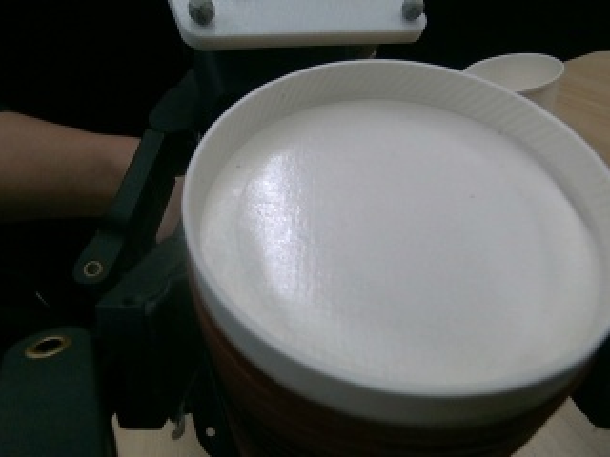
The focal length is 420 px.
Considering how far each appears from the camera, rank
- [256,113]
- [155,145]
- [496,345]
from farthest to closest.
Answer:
[155,145] → [256,113] → [496,345]

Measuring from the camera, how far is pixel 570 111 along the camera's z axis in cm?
40.6

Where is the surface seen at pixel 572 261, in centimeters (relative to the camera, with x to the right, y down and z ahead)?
(4.7, 0.6, 6.9)

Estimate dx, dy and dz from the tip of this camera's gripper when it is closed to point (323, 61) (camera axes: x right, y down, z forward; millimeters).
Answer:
(-10, -61, 24)

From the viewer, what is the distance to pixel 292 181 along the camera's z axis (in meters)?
0.077

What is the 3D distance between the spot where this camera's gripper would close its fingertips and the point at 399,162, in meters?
0.036

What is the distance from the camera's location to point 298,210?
0.074 metres

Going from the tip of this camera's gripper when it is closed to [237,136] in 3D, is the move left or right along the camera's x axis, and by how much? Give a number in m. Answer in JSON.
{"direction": "left", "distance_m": 0.028}

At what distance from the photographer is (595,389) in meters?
0.069

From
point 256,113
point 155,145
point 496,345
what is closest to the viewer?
point 496,345

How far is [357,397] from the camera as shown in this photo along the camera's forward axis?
4.9 cm

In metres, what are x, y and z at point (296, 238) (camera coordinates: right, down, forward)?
(-0.001, 0.002, 0.070)

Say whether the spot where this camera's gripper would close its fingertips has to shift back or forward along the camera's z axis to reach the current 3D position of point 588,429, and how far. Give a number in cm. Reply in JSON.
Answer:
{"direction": "forward", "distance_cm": 7.5}

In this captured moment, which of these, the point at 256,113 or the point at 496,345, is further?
the point at 256,113

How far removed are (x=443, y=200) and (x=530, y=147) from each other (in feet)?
0.085

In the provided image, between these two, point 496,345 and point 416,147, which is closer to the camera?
point 496,345

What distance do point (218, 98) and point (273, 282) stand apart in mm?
90

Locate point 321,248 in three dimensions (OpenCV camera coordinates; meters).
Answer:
(0.003, 0.003, 0.069)

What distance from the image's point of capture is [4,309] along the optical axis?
0.295 meters

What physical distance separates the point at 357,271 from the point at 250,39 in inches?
3.21

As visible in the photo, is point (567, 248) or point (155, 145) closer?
point (567, 248)

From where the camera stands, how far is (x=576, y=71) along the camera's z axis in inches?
18.59

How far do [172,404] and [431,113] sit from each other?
79 millimetres

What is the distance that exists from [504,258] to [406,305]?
0.021 m

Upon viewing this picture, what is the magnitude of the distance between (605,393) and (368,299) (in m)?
0.045

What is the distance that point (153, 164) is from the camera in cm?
13.8

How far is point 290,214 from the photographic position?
0.073 metres
